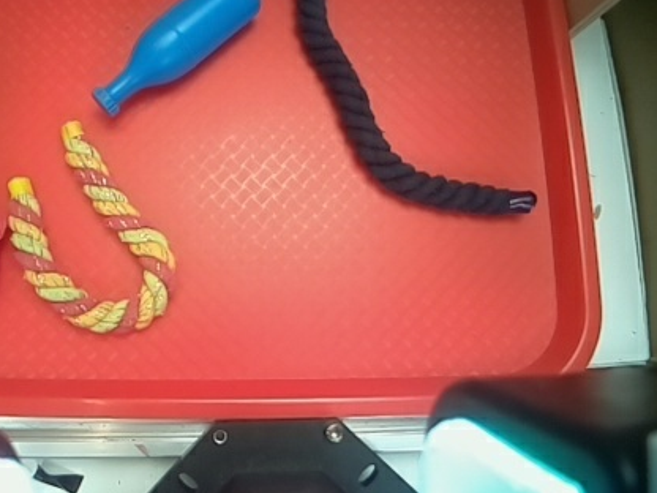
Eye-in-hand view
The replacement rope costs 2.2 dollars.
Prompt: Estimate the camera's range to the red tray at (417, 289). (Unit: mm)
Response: 318

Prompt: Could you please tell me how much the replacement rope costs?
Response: The replacement rope costs 2.2 dollars.

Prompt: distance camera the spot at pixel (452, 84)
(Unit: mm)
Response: 338

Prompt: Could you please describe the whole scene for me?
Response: A red tray with raised edges holds a few items, including a blue bottle-shaped object, a dark twisted rope and a multicoloured twisted rope bent into a U shape. Dark mechanical parts are visible along the bottom of the view, with a bright bluish-green glow at the lower right.

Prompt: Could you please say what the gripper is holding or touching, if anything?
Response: The gripper doesn't appear to be holding or touching anything in view.

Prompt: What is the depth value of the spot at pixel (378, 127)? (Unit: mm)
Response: 319

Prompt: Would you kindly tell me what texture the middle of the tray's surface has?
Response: It has a raised, woven-looking crisscross texture.

